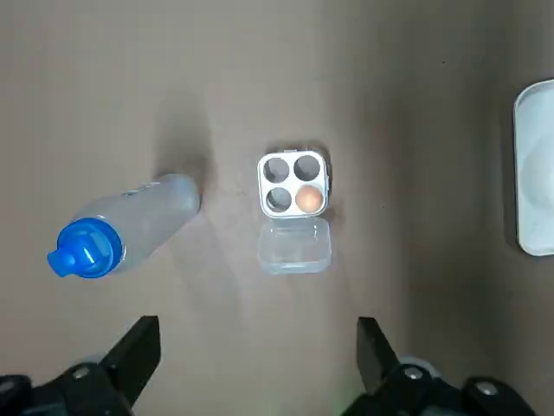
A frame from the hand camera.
Does pointing the jaws straight at the brown egg located at (308, 197) require an upward or a downward shift in the gripper camera image? Up
Does pointing the jaws straight at the egg carton located at (286, 171) require an upward or a downward shift in the gripper camera image? Up
sideways offset the brown egg located at (308, 197) vs gripper
A rough figure will do. Right 5 cm
